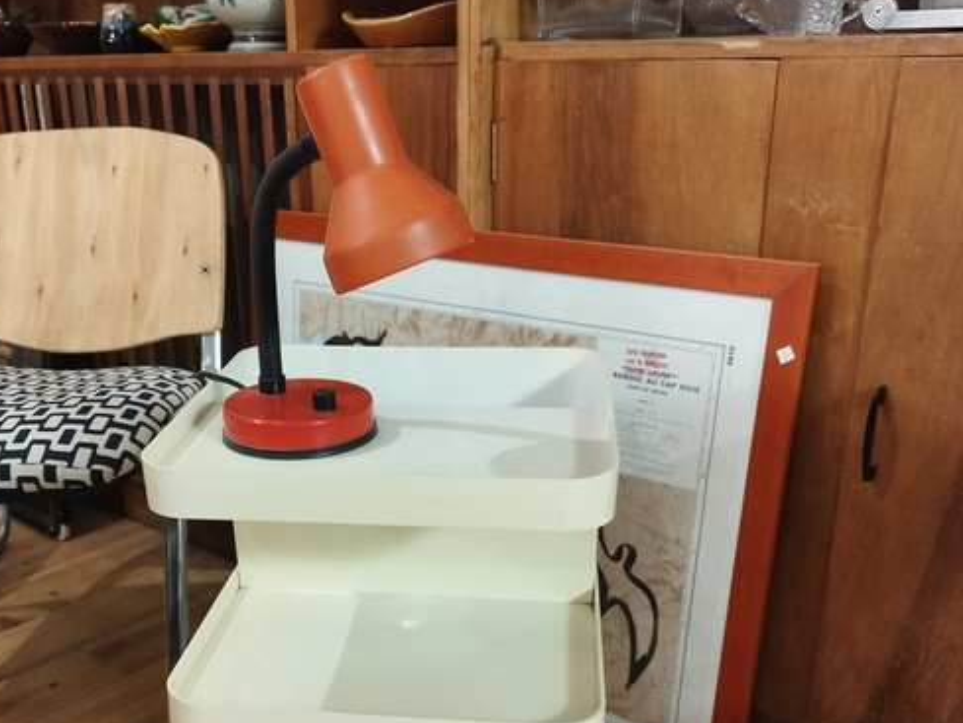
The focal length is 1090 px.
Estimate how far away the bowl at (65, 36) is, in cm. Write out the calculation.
Edges: (32, 38), (99, 38)
Physical size ≈ 12.3 cm
Size in the image = 99 - 32 = 67 px
Depth = focal length · physical size / size in the image = 1090 · 12.3 / 67 = 200.1 cm
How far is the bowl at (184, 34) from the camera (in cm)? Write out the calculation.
Edges: (144, 35), (227, 31)
Physical size ≈ 13.8 cm
Size in the image = √((227 - 144)² + (35 - 31)²) = 83 px
Depth = focal length · physical size / size in the image = 1090 · 13.8 / 83 = 181.2 cm
